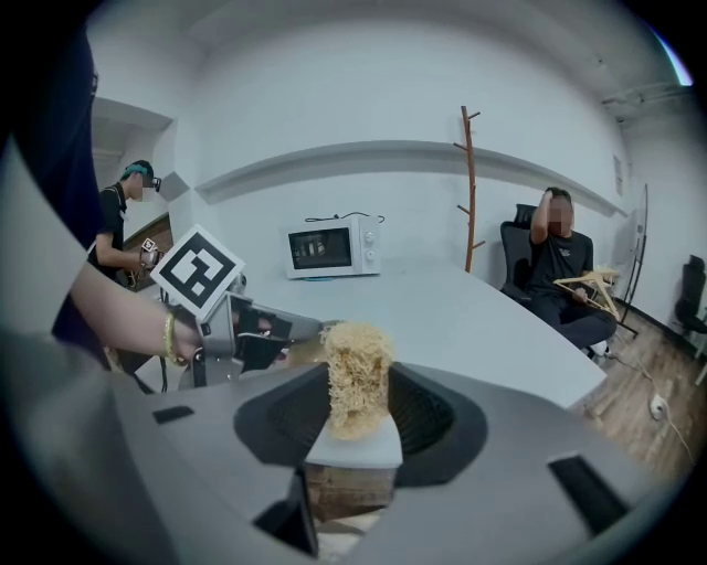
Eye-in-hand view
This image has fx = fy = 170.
What distance is there between point (423, 235) and point (316, 412)? Use cm.
120.3 cm
How much farther than point (316, 412) is point (423, 235) from the camera? Use cm.
102.5 cm
How far away from the viewer does point (252, 341) sit? Use cm.
16.4 cm
